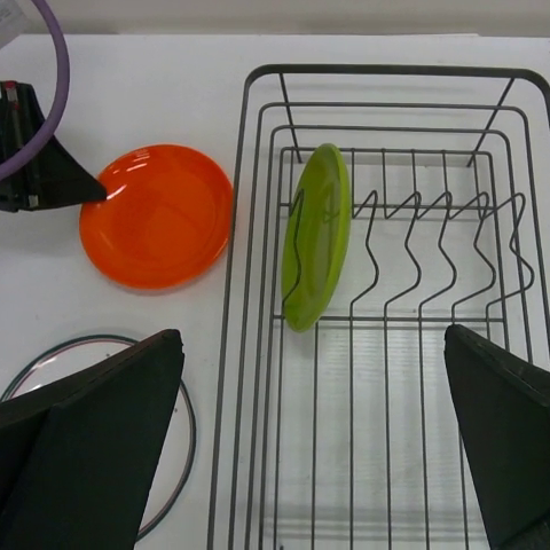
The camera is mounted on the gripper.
If this photo were printed as a transparency, would the orange plate @ (159, 229) appear on the right or left when viewed face-down?
=> right
After mirroring the image left-to-right, is the orange plate @ (159, 229) on the left or right side?
=> right
